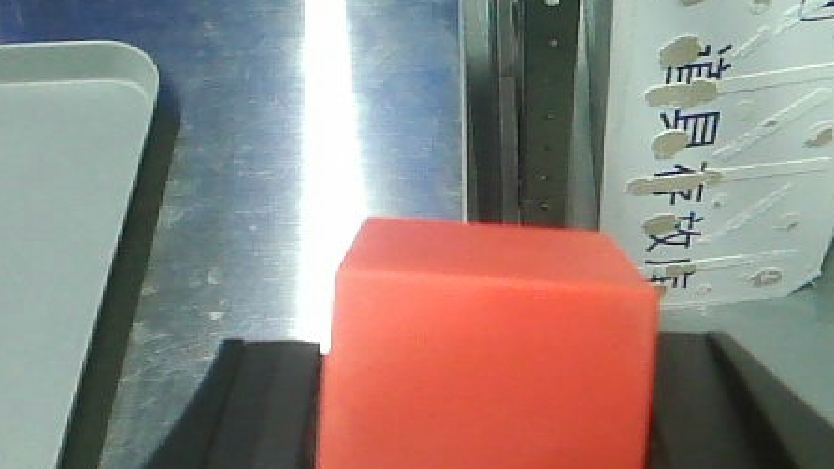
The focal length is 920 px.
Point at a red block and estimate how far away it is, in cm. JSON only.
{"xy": [487, 395], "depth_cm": 9.0}
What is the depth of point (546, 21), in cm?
81.2
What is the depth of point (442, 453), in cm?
9.0
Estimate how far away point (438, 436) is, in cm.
9.0
